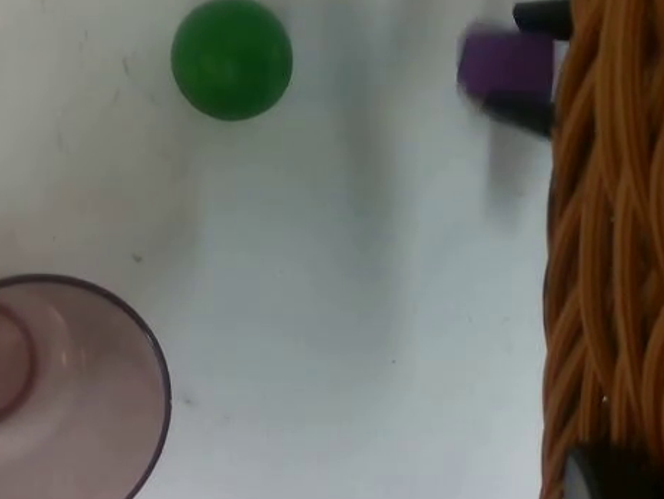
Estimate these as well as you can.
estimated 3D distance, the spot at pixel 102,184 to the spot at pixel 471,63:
0.185 meters
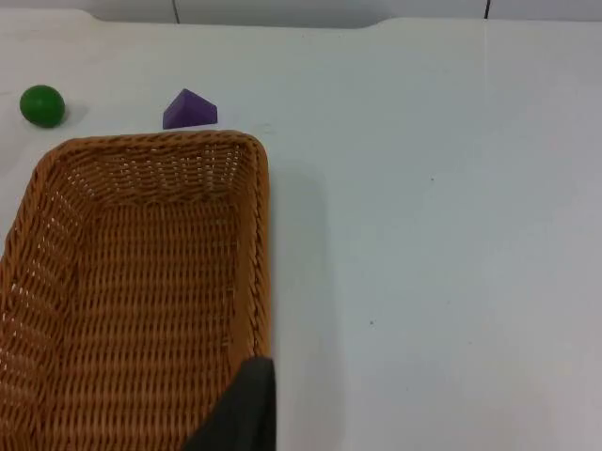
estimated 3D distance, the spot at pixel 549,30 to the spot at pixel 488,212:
0.320 meters
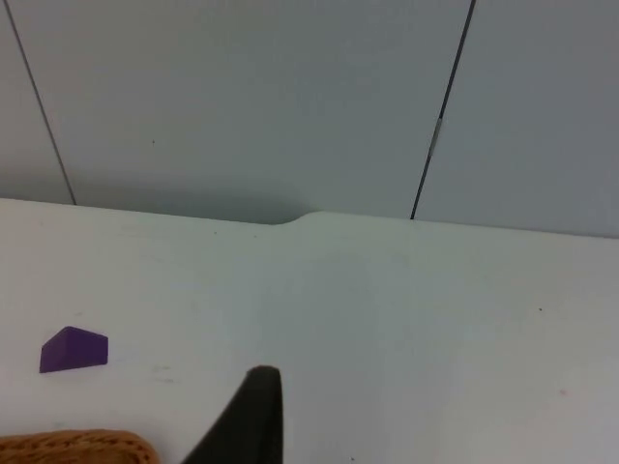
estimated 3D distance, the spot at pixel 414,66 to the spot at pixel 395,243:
0.209 meters
